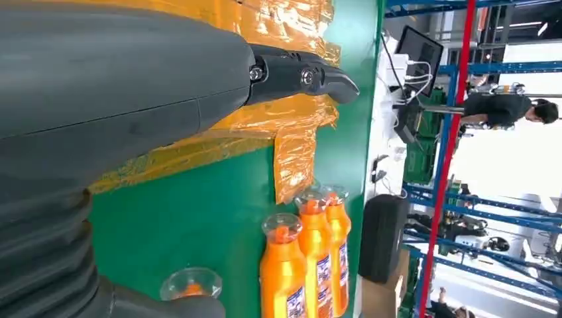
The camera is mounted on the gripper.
Point (x=104, y=264) is at a depth of 9.9 in.
The image puts point (x=502, y=108) at a depth of 113.8 in.
The depth at point (x=360, y=79) is 28.0 in.
A string stretched from point (x=104, y=264) to point (x=360, y=79) would measure 25.5 in.
